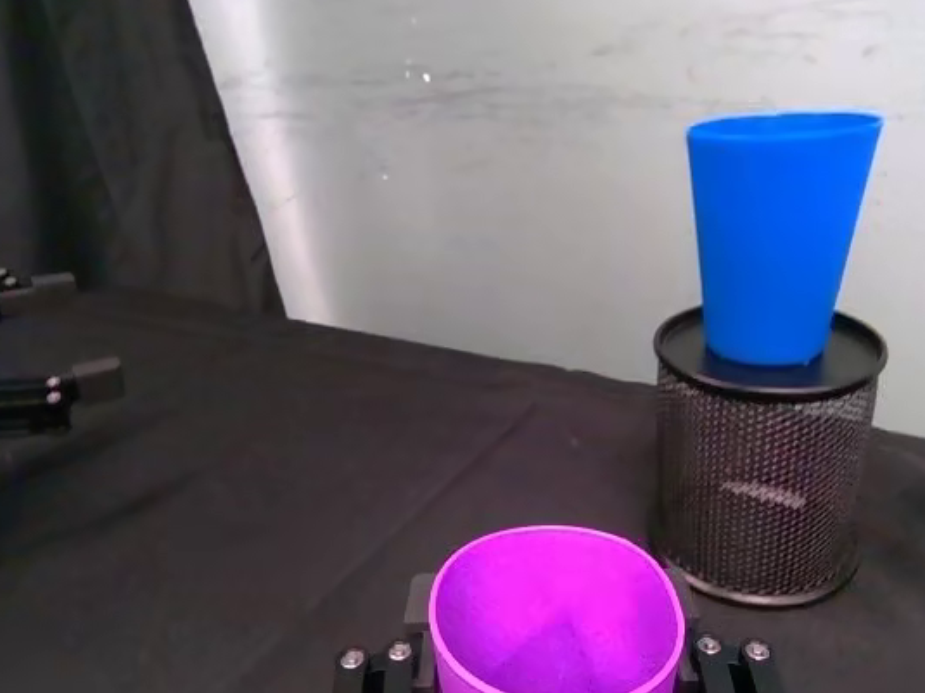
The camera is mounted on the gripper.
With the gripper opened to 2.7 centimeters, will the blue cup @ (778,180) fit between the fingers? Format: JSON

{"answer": false}

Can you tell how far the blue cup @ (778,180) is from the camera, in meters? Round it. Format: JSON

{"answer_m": 0.21}

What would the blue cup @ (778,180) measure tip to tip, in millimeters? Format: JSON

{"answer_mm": 97}

